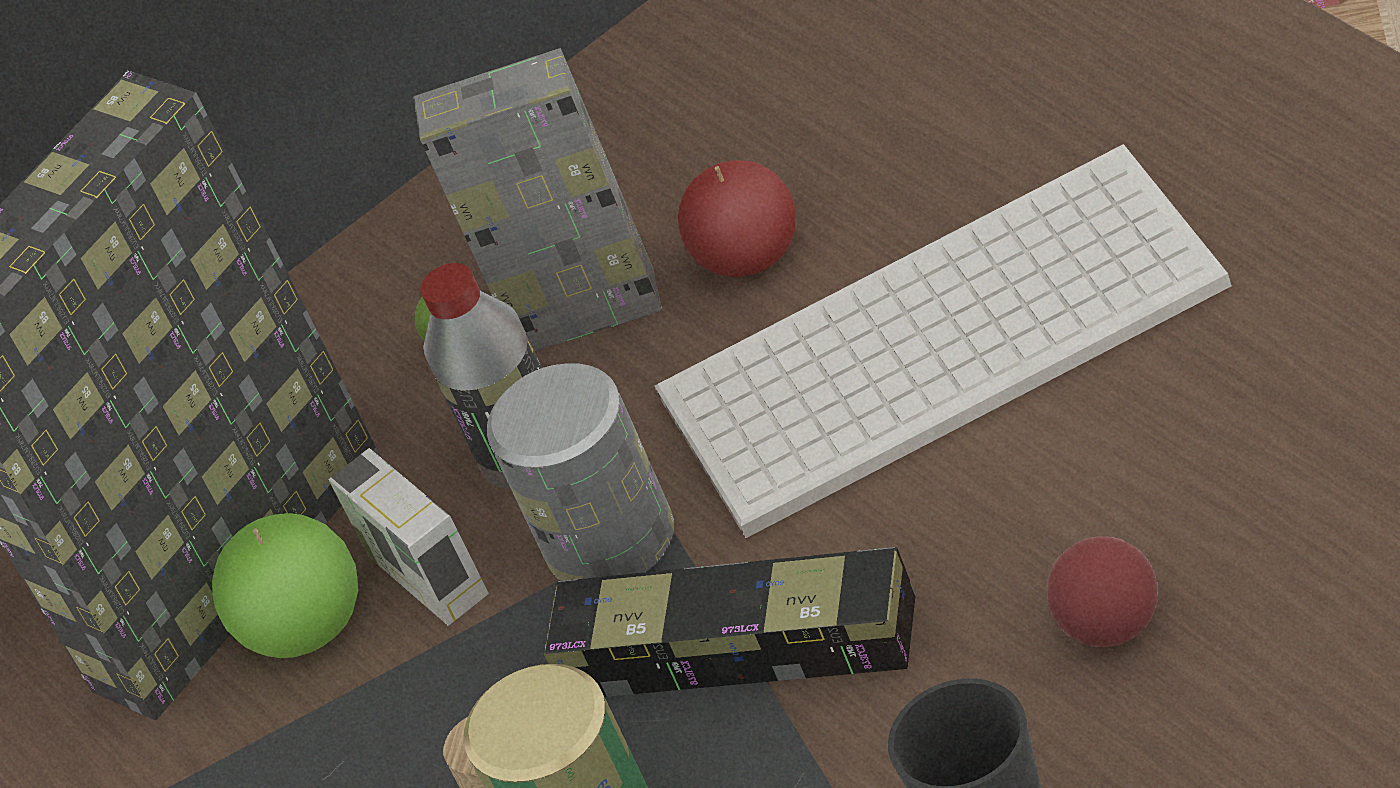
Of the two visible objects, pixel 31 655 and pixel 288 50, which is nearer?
pixel 31 655

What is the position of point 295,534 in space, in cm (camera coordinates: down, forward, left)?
(7.6, 232.1, 22.0)

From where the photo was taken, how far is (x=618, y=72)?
262.0 cm

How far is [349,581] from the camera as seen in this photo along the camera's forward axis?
2.33m

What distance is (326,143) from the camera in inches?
106.30

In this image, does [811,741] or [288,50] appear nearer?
[811,741]

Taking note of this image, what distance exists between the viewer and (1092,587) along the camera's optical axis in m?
2.15

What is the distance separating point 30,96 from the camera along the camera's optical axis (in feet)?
8.35

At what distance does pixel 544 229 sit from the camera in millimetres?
2406

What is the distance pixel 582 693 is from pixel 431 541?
0.688ft

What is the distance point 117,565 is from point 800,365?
39.3 centimetres

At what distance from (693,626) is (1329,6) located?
1.72m

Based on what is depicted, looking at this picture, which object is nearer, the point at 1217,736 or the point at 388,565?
the point at 1217,736

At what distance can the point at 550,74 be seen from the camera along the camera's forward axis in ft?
7.72

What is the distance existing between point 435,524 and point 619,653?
0.440 feet

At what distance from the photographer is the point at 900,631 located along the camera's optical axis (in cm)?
221.4

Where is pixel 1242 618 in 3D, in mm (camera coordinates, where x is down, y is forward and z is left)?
(115, 2181, -277)
